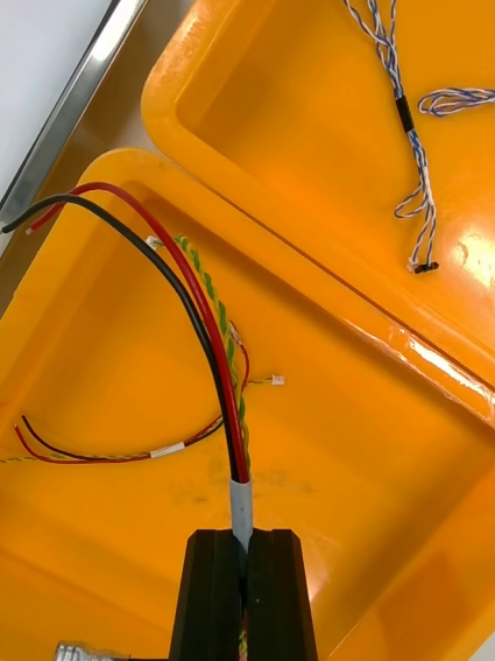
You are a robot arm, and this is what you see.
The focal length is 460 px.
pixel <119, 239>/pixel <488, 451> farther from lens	pixel <488, 451>
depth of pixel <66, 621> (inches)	12.4
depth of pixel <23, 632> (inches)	11.5
